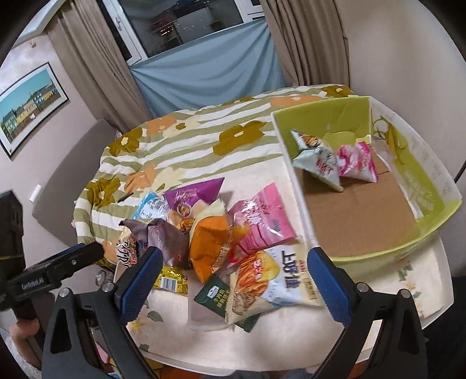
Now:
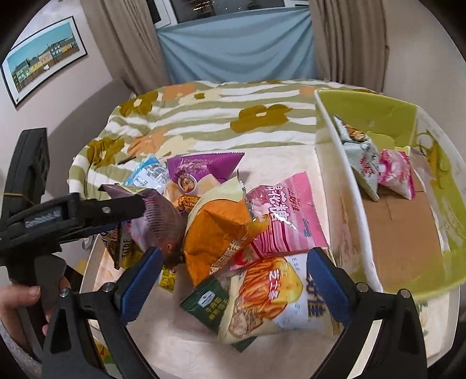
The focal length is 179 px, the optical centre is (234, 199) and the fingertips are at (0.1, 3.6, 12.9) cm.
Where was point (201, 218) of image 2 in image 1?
[198, 232]
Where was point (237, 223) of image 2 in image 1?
[220, 230]
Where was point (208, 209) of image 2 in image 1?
[201, 225]
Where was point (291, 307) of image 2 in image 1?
[272, 283]
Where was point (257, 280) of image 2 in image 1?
[246, 269]
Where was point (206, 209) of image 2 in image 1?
[199, 225]
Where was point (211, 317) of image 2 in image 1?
[218, 305]
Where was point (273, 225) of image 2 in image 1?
[252, 228]
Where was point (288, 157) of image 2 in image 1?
[261, 173]
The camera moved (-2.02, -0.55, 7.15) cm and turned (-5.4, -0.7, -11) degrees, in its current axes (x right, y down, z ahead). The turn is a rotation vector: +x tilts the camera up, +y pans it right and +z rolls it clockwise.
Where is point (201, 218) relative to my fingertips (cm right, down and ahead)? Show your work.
In image 1: (198, 232)
Lens distortion: small
Corrected for the turn = (198, 232) rotated by (5.4, 0.7, 11) degrees = (197, 208)
Disparity in y = 208 - 218 = -10 px
Pixels from centre = 208 - 199 = 9 px
Depth = (focal length × move down - pixels from centre × move ahead) / disparity = (179 × (-0.55) - 9 × 7.15) / (-10) = (-98.45 - 64.35) / (-10) = -162.8 / (-10) = 16.3 cm
Right of the camera = (x - centre x) × depth / focal length = (201 - 234) × 16.3 / 179 = -3.0 cm
Down from the camera = (y - centre y) × depth / focal length = (218 - 199) × 16.3 / 179 = 1.7 cm
From the fingertips = (right, down, depth) - fingertips = (-3.0, 1.7, 16.3) - (0.1, 3.6, 12.9) = (-3.1, -1.9, 3.4) cm
Would closing now pinch that exact spot? no
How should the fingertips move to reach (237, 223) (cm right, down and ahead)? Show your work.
In image 1: (220, 230)
Lens distortion: small
Corrected for the turn = (220, 230) rotated by (5.4, 0.7, 11) degrees = (218, 210)
Disparity in x = 218 - 237 = -19 px
Pixels from centre = 218 - 234 = -16 px
Depth = (focal length × move right - pixels from centre × move ahead) / disparity = (179 × (-2.02) - (-16) × 7.15) / (-19) = (-361.58 - (-114.4)) / (-19) = -247.18 / (-19) = 13.0 cm
Right of the camera = (x - centre x) × depth / focal length = (237 - 234) × 13.0 / 179 = 0.2 cm
Down from the camera = (y - centre y) × depth / focal length = (223 - 199) × 13.0 / 179 = 1.7 cm
From the fingertips = (right, down, depth) - fingertips = (0.2, 1.7, 13.0) - (0.1, 3.6, 12.9) = (0.1, -1.9, 0.1) cm
Would closing now pinch that exact spot? maybe
